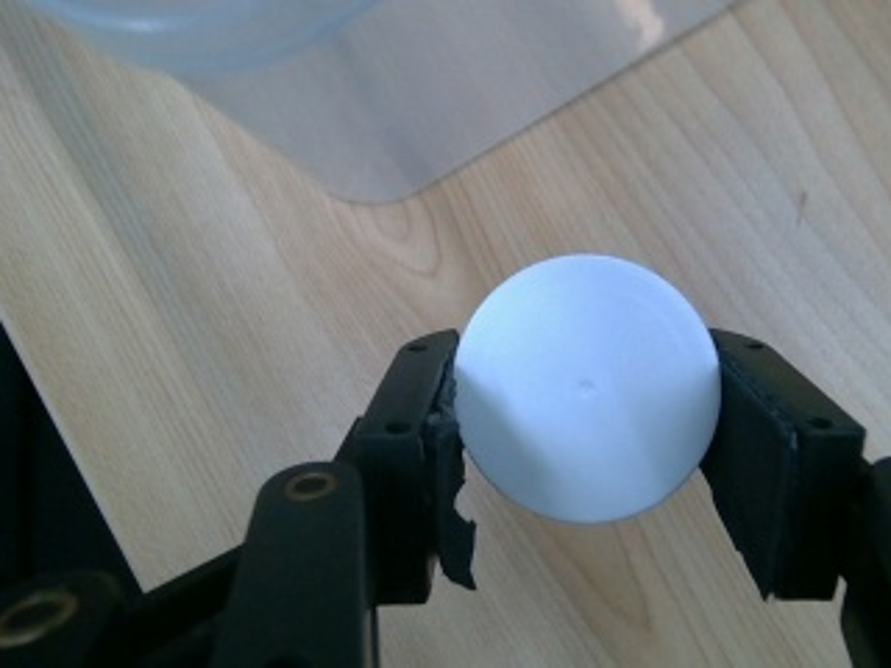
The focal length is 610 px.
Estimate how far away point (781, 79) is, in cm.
17.7
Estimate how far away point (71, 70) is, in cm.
18.4
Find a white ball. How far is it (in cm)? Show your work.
Location: (588, 399)
Endpoints: (587, 257), (587, 521)
Size in the image = 521 - 257 = 264 px
Actual size: about 3.9 cm
Distance = focal length * actual size / size in the image = 610 * 3.9 / 264 = 9.0 cm
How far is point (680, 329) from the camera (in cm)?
8.9
